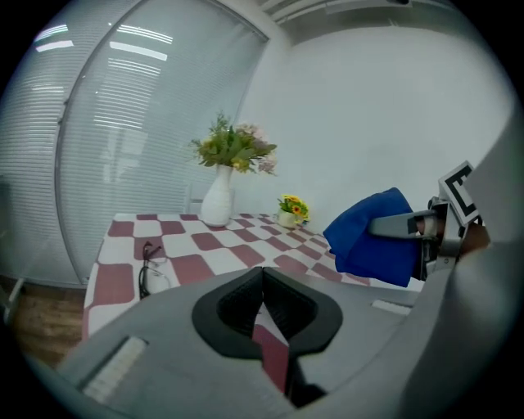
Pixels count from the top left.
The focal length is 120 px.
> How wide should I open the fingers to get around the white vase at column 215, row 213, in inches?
About 3.2 in.
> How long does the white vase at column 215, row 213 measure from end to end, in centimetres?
Around 15.7 cm, longest side.
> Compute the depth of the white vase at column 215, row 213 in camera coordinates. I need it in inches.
I'd say 14.8 in.
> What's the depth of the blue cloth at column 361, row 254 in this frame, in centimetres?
Approximately 16.0 cm.
